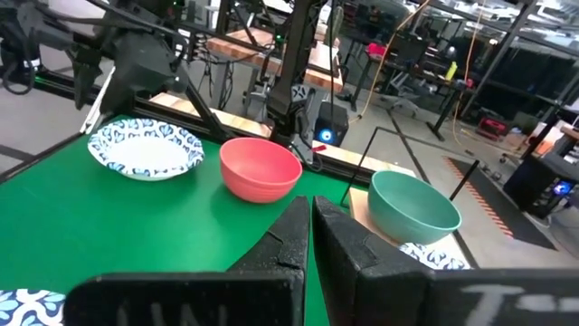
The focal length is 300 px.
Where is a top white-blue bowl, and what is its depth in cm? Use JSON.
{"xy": [143, 148], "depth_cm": 56.4}
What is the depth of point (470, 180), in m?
3.13
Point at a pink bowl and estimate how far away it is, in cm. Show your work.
Location: (260, 166)
Edge pixels: (221, 170), (301, 170)
Size in pixels = 301 − 221 = 80 px
Actual size ≈ 14.5 cm
Distance = focal length × actual size ÷ size in pixels = 300 × 14.5 ÷ 80 = 54.4 cm
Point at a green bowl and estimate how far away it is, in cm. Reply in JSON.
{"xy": [403, 194], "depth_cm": 53.3}
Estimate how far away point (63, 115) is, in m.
2.10
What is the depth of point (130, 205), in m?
0.44
